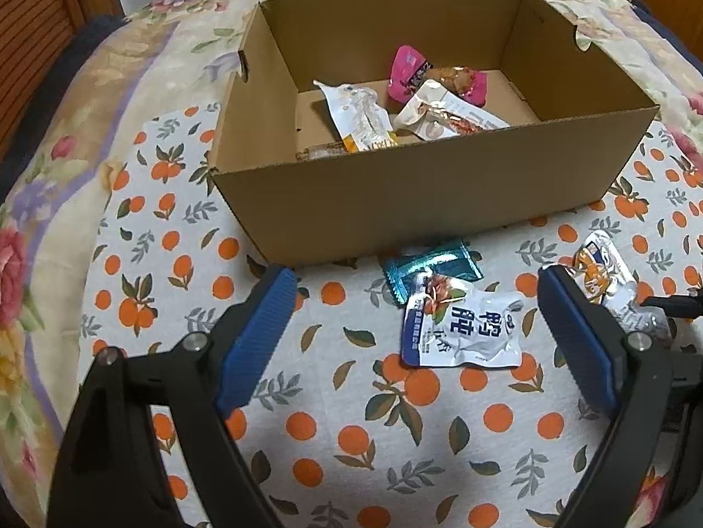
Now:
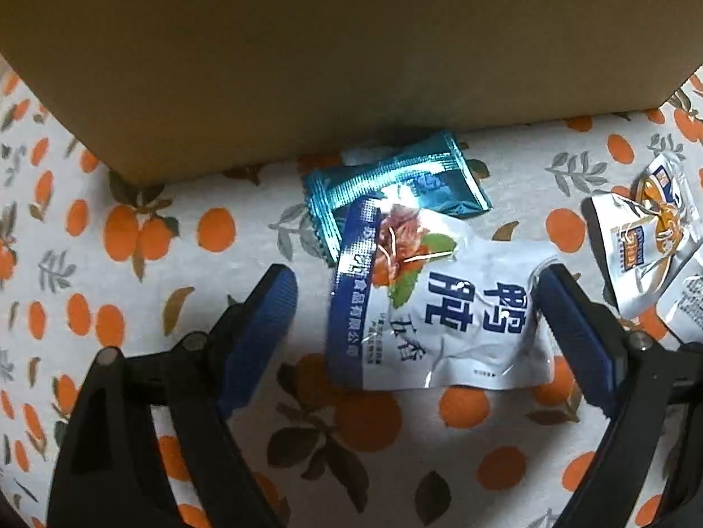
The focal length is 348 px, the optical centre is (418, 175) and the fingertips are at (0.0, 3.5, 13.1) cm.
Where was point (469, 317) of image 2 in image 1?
[471, 328]
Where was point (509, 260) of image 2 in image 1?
[494, 301]
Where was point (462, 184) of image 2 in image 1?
[467, 264]
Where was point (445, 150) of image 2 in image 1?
[457, 247]
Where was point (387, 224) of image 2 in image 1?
[431, 284]
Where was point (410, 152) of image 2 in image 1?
[438, 249]
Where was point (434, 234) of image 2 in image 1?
[455, 289]
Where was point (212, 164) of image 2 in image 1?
[326, 258]
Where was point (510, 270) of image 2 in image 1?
[494, 306]
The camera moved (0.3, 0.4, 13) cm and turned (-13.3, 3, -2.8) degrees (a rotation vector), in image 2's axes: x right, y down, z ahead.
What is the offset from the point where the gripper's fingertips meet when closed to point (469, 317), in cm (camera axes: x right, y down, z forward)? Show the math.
In image 1: (471, 328)
Lens distortion: too large to triangulate
Depth ≈ 10.8 cm
Right of the camera ≈ 1.7 cm
Down from the camera ≈ 4.7 cm
From the fingertips = (right, down, depth) - fingertips = (1.7, 4.7, 10.8) - (0.0, 3.5, 13.1) = (1.7, 1.2, -2.3) cm
Would the fingertips close on that exact spot? maybe
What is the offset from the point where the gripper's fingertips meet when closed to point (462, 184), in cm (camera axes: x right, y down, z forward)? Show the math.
In image 1: (467, 264)
Lens distortion: small
With the camera's turn undone = (467, 264) rotated by (13.3, -3, 2.8) degrees = (445, 183)
Parallax in x = 445 - 462 = -17 px
Pixels from centre = 445 - 418 = 27 px
Depth = (focal length · move right - pixels from centre · move ahead) / parallax = (348 · 0.3 - 27 · 13) / (-17) = (104.4 - 351) / (-17) = -246.6 / (-17) = 14.5 cm
Right of the camera = (x - centre x) · depth / focal length = (462 - 418) · 14.5 / 348 = 1.8 cm
Down from the camera = (y - centre y) · depth / focal length = (184 - 175) · 14.5 / 348 = 0.4 cm
From the fingertips = (right, down, depth) - fingertips = (1.8, 0.4, 14.5) - (0.0, 3.5, 13.1) = (1.8, -3.1, 1.4) cm
Would the fingertips close on that exact spot? no
